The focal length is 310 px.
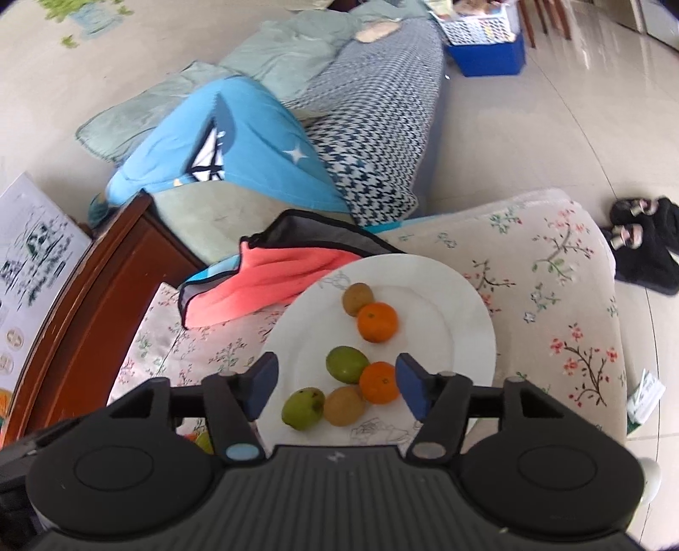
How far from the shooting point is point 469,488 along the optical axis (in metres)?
0.044

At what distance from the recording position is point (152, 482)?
0.138 ft

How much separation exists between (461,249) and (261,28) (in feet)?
4.495

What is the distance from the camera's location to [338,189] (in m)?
0.395

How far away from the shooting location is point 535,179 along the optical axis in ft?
2.245

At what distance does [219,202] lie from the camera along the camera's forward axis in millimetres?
413

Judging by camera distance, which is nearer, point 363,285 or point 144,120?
point 363,285

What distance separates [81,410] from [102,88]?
0.900 meters

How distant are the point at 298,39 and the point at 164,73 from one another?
57.3 centimetres

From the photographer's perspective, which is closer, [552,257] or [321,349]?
[552,257]

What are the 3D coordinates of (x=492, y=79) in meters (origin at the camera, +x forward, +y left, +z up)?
(1.152, -0.763, 0.996)

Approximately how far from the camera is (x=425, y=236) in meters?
0.304

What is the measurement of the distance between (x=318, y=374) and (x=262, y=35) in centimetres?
132.6

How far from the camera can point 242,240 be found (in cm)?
38.1

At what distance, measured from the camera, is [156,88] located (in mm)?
748

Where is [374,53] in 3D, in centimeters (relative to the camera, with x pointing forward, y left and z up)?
(87.2, -13.4, 79.7)

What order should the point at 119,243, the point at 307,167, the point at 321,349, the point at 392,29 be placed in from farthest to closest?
the point at 392,29
the point at 119,243
the point at 307,167
the point at 321,349

